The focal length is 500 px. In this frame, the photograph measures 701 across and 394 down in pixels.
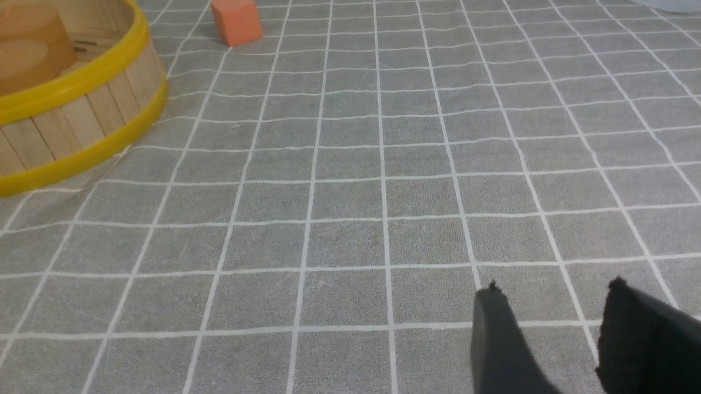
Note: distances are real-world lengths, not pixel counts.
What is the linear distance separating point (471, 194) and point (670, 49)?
0.962 feet

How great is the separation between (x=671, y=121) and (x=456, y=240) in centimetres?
21.6

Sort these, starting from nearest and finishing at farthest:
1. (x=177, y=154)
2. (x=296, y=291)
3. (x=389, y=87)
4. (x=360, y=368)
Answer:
(x=360, y=368)
(x=296, y=291)
(x=177, y=154)
(x=389, y=87)

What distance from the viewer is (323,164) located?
1.210 feet

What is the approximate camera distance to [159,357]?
254mm

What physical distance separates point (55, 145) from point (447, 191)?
28.0 centimetres

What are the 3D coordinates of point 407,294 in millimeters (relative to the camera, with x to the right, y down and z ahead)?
(26, 49, 274)

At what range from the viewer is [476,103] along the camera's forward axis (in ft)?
1.38

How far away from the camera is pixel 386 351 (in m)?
0.25

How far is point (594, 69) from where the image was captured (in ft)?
1.48

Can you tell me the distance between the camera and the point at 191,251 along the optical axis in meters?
0.31

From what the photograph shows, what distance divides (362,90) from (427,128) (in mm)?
84

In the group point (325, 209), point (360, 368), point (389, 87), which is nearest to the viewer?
point (360, 368)

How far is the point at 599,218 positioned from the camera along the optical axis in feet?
1.02

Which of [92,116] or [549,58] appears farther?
[549,58]

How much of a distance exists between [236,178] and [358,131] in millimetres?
105

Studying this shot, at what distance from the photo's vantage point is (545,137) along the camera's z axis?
0.38 m

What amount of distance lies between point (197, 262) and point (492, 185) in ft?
0.65

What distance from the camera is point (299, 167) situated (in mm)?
368

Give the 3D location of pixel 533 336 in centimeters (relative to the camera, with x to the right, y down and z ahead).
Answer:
(8.7, 6.6, 25.1)

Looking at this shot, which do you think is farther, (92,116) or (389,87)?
(389,87)

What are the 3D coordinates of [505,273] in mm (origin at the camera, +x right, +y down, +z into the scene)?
(82, 38, 282)
